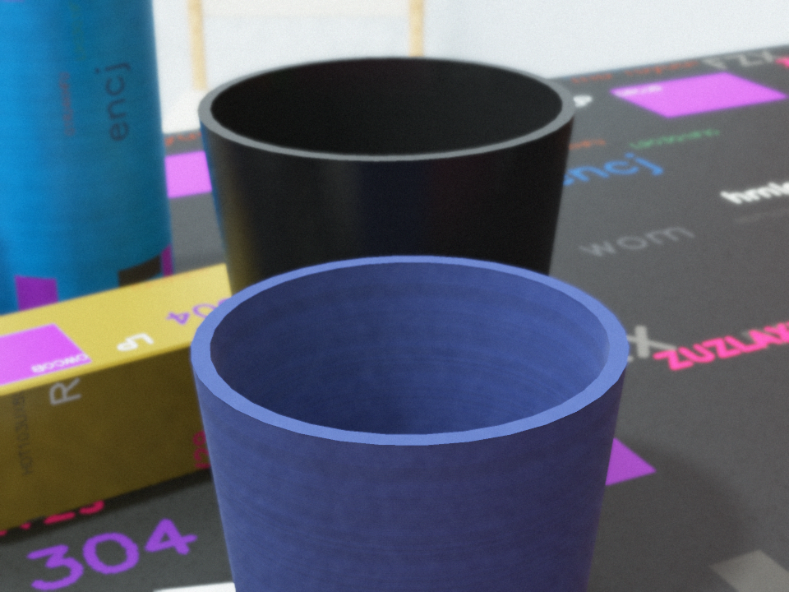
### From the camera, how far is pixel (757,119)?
68.8 centimeters

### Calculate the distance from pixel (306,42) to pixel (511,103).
373.1 centimeters

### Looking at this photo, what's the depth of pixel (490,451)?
20.0 centimeters

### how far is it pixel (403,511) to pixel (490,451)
1.5 centimeters

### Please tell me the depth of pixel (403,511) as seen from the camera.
20.3 centimeters

